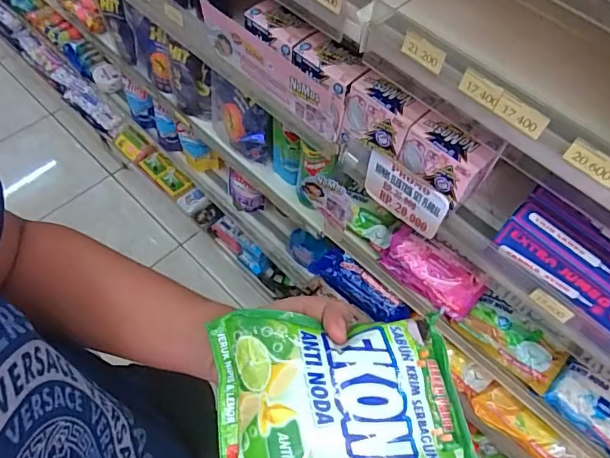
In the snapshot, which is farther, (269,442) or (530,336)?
(530,336)

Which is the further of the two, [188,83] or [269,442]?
[188,83]

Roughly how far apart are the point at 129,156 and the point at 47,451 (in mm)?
1536

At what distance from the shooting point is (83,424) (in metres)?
0.31

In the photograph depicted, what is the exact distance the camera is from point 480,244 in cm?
66.9

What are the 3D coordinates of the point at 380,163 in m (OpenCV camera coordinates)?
(0.105, -0.092, 0.680)

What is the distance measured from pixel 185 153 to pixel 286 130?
0.55 m

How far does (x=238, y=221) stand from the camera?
1.33 meters

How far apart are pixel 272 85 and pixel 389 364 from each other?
0.58 m

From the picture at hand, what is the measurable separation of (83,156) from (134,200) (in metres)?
0.33

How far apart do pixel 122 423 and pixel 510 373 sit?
0.63m

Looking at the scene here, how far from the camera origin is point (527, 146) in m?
0.50

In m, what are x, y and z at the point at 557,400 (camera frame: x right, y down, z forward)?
(0.386, 0.262, 0.744)

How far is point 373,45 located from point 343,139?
0.18 metres

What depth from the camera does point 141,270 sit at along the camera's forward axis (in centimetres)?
40.2

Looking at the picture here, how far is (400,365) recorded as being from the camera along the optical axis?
30.2cm

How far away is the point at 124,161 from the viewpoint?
6.033 feet

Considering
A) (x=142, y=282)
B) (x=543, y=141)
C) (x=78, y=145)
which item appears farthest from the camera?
(x=78, y=145)

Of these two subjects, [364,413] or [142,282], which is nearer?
[364,413]

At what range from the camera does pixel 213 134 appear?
110.0 cm

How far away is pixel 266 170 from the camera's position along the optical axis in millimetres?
1049

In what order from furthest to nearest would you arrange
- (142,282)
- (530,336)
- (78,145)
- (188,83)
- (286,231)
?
(78,145) > (286,231) > (188,83) > (530,336) > (142,282)

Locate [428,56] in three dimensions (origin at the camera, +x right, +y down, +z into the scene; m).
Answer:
(0.132, -0.184, 0.519)
